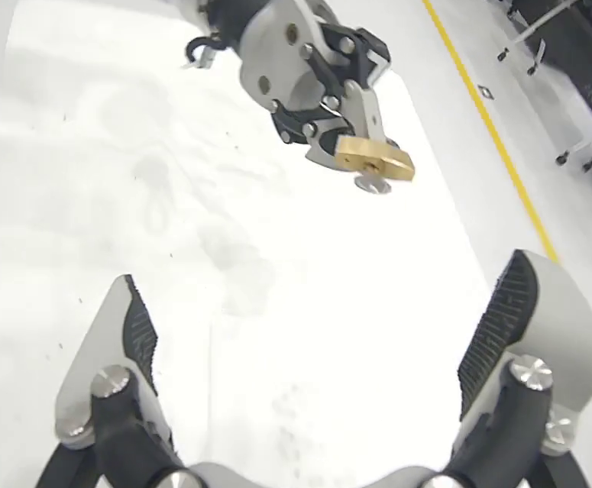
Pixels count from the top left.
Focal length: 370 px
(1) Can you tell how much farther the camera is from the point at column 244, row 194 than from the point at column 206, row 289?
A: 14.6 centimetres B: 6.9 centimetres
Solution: B: 6.9 centimetres
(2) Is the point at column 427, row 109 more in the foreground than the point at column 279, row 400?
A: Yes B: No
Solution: B: No
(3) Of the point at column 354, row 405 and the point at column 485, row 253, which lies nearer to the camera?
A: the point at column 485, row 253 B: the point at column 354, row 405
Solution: B: the point at column 354, row 405
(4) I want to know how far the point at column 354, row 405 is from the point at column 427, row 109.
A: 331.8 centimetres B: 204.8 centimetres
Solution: B: 204.8 centimetres
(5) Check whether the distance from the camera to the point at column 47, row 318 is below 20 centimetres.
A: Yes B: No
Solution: B: No
